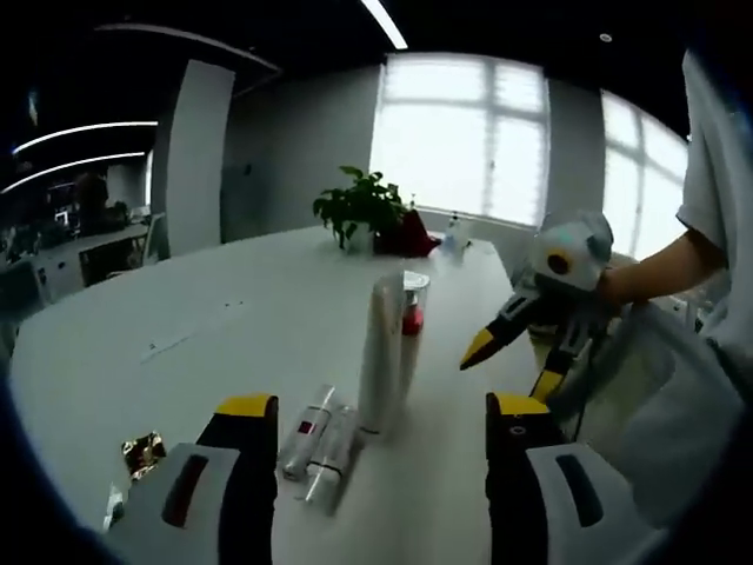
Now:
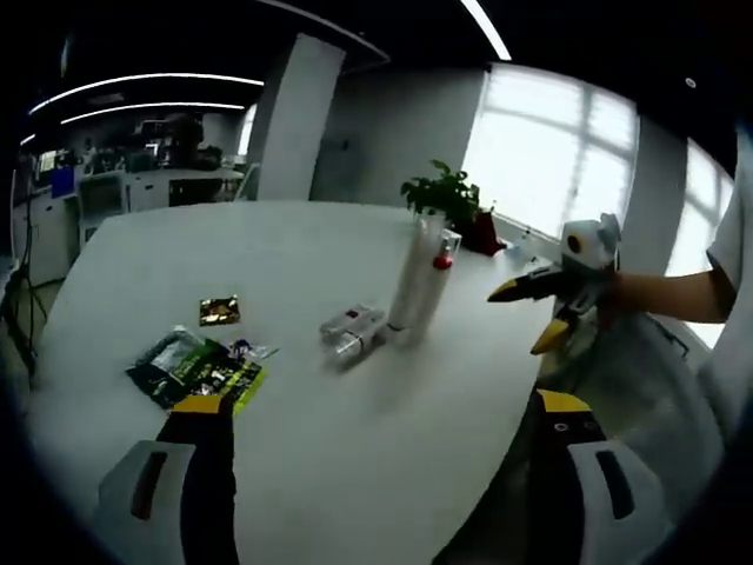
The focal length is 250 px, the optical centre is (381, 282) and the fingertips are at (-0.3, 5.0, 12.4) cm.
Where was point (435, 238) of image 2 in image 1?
[399, 294]
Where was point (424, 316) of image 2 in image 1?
[401, 394]
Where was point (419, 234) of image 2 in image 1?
[380, 297]
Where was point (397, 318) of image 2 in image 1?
[372, 420]
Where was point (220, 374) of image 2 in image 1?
out of view
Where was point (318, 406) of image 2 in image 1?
out of view
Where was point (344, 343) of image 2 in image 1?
[315, 483]
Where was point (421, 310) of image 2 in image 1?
[399, 393]
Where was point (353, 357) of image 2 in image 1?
[335, 489]
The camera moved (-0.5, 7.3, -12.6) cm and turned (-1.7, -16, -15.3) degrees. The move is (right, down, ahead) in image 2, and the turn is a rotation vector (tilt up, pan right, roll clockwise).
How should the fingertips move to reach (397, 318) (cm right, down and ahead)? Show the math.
In image 1: (372, 420)
Lens distortion: too large to triangulate
Depth by eye: about 32.9 cm
Right of the camera = (x - centre x) * depth / focal length = (397 - 381) * 32.9 / 250 = 2.1 cm
Down from the camera = (y - centre y) * depth / focal length = (318 - 282) * 32.9 / 250 = 4.7 cm
From the fingertips = (right, down, depth) - fingertips = (2.1, 4.7, 32.9) - (-0.3, 5.0, 12.4) = (2.4, -0.3, 20.5) cm
Between the fingers? no
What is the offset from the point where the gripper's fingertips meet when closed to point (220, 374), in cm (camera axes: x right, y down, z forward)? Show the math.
In image 1: out of view, so can't triangulate
Depth by eye: about 22.0 cm
Right of the camera: about -17.8 cm
Down from the camera: about 10.2 cm
From the fingertips = (right, down, depth) - fingertips = (-17.8, 10.2, 22.0) - (-0.3, 5.0, 12.4) = (-17.5, 5.2, 9.6) cm
Between the fingers? no
